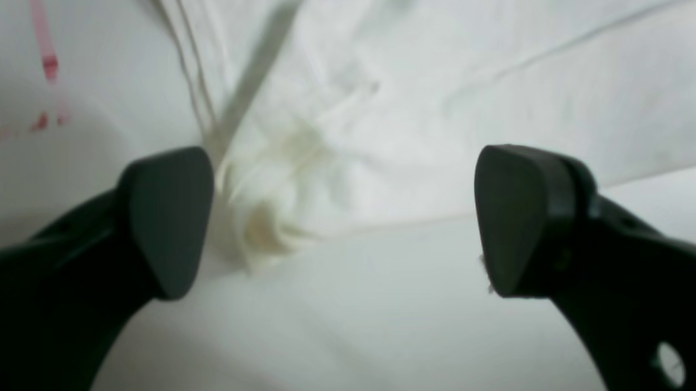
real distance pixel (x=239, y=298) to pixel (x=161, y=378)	7.1 centimeters
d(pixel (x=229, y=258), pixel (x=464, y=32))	21.1 centimeters
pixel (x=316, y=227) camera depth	23.1 centimeters
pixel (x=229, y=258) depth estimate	23.2 centimeters
